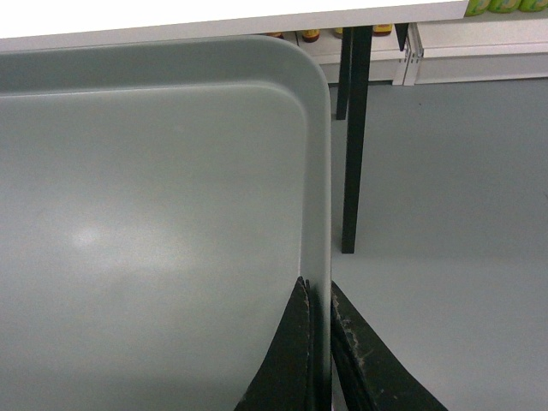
| camera depth of the surface at [294, 95] | 136 millimetres |
| camera depth of the surface at [196, 381] | 96 millimetres |
| camera depth of the surface at [212, 158] | 128 millimetres |
| camera depth of the surface at [177, 74] | 142 millimetres |
| camera depth of the surface at [56, 58] | 143 millimetres |
| camera depth of the surface at [198, 351] | 99 millimetres |
| the surface at [89, 115] camera distance | 145 millimetres |
| distance from the surface at [177, 74] to the surface at [198, 351] | 108 millimetres |
